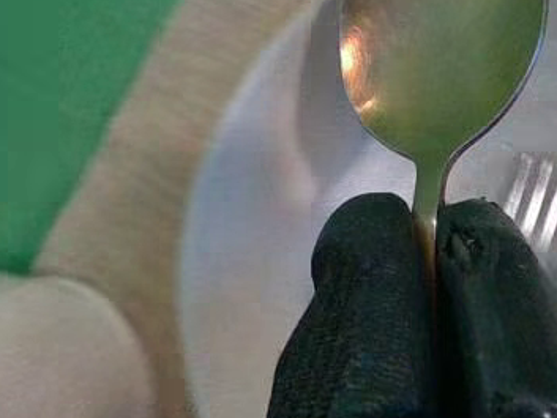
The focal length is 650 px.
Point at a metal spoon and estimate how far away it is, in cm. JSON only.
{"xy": [444, 5], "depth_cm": 11.3}
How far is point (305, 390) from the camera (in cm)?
6.2
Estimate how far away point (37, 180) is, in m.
0.250
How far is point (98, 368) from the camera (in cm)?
20.6
